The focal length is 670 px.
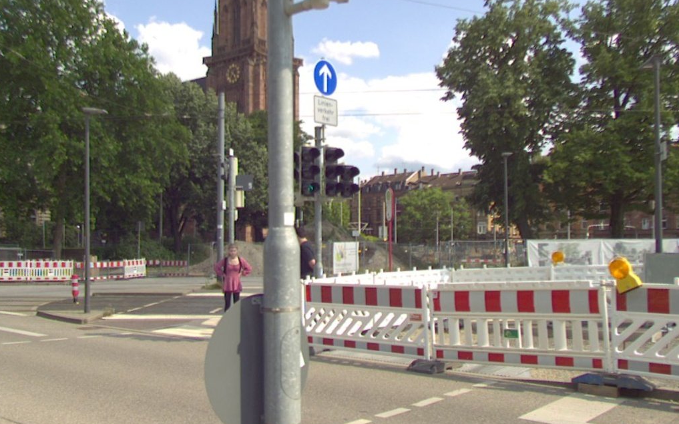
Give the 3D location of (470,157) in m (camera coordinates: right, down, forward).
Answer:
(9.24, -3.74, 49.11)

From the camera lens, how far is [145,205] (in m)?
48.9

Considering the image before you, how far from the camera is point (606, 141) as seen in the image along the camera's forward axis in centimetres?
4429

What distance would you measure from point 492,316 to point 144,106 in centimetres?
4272

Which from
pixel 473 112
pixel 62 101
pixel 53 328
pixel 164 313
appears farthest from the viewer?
pixel 473 112

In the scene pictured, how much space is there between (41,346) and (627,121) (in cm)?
4099

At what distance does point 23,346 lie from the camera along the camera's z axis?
1087 cm

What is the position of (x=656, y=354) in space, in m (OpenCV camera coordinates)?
(4.71, 2.08, 10.49)

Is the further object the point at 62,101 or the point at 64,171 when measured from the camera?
the point at 64,171

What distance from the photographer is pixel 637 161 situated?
170ft

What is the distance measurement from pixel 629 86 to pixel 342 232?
77.4 ft

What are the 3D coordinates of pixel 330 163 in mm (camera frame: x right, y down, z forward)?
(-155, -749, 10581)

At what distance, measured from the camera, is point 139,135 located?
4667 centimetres

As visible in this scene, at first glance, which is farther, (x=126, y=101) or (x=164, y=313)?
(x=126, y=101)

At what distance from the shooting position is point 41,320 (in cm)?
1494

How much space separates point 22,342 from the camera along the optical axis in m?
11.4

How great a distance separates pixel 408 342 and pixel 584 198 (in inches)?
1624

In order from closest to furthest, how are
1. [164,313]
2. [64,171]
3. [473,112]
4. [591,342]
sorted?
[591,342] → [164,313] → [64,171] → [473,112]

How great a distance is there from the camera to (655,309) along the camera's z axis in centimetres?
717

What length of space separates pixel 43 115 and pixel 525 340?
45.6 m

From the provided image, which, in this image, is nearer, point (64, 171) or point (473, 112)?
point (64, 171)

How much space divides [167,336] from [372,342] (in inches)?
156

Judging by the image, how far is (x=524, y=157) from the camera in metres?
46.1
